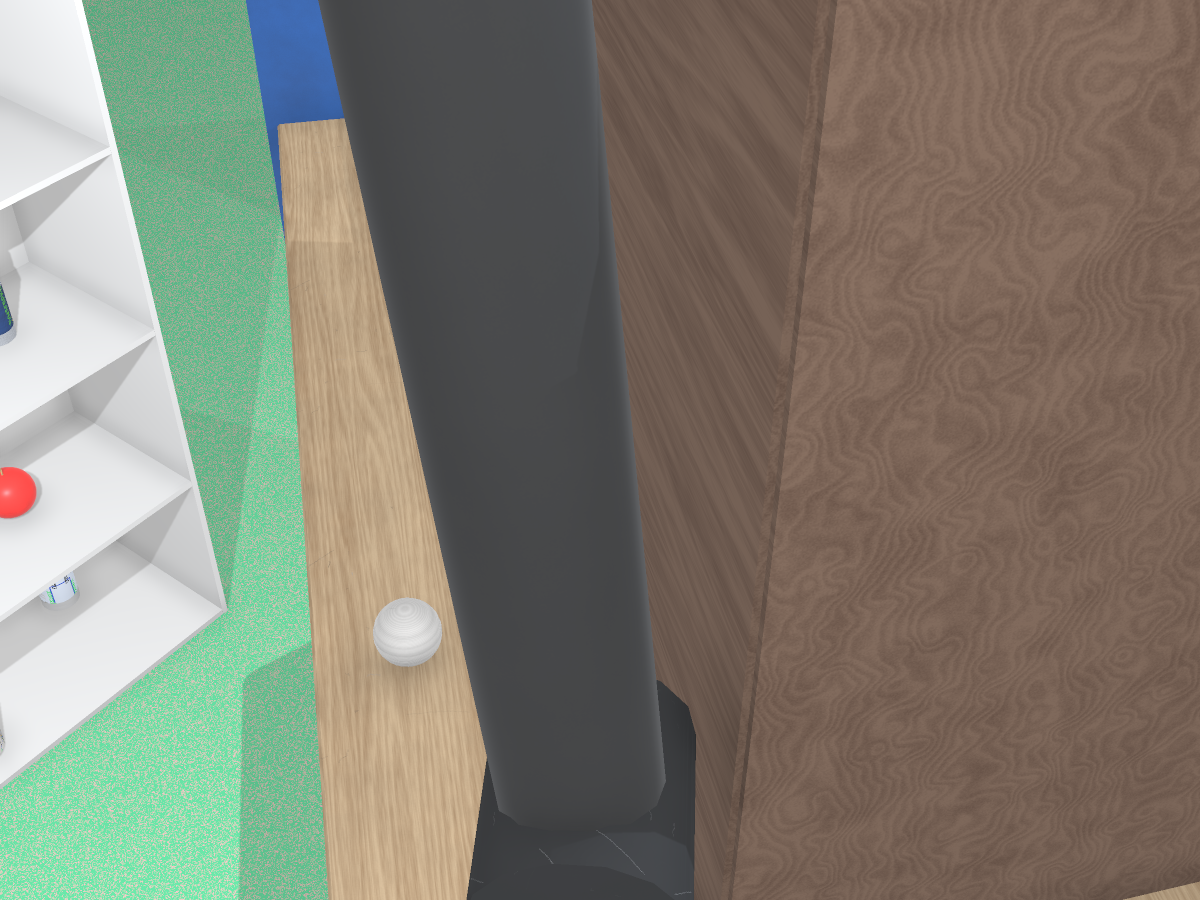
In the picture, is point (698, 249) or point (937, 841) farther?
point (937, 841)

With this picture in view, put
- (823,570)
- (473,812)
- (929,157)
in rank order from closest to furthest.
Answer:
(929,157), (823,570), (473,812)

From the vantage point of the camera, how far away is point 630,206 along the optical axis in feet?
2.02

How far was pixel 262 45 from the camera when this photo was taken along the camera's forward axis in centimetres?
128.6

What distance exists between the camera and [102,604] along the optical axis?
2107 mm

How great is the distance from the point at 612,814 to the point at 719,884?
0.16 metres

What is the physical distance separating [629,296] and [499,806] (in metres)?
0.23

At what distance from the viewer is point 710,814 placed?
2.134ft

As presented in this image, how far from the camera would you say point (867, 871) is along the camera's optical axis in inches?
26.16

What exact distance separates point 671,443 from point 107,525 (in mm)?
1426

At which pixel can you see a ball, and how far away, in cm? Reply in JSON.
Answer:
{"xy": [407, 632], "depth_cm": 83.2}

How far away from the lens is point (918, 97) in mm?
400

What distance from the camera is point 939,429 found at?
48.7cm

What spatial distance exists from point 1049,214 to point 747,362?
10.7cm

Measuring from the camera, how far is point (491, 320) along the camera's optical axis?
373mm

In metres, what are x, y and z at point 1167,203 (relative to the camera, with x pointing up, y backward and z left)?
(0.075, -0.447, -0.173)

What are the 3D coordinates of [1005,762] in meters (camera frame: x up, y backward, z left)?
(-0.135, -0.633, -0.175)

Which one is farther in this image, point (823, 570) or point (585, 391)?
point (823, 570)
